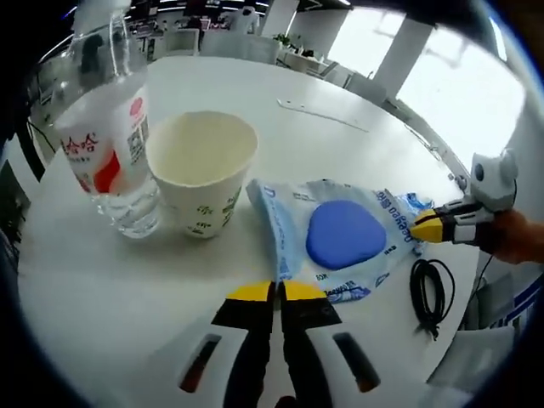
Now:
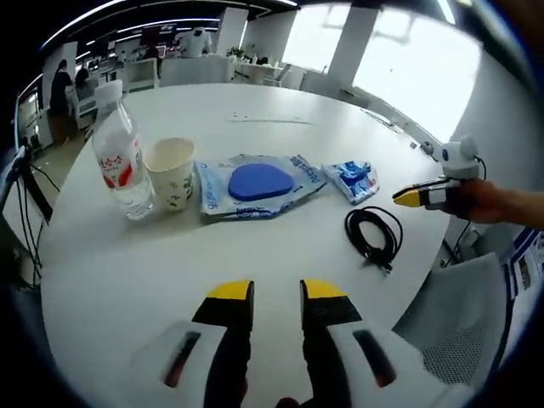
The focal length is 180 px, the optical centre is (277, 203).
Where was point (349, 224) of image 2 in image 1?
[413, 278]
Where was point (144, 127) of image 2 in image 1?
[172, 93]
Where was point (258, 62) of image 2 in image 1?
[304, 54]
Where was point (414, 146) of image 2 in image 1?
[451, 178]
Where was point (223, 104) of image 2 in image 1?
[273, 86]
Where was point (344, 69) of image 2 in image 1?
[391, 79]
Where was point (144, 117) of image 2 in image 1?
[174, 82]
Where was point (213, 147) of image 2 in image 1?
[264, 137]
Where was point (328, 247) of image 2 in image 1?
[393, 311]
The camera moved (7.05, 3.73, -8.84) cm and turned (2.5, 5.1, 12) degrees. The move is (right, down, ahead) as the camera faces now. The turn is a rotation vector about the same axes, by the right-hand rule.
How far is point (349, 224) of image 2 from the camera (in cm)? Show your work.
In image 1: (413, 278)
Lens distortion: too large to triangulate
Estimated depth ≈ 27.5 cm
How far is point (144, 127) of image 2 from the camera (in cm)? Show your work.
In image 1: (172, 93)
Lens distortion: too large to triangulate
Estimated depth ≈ 35.0 cm
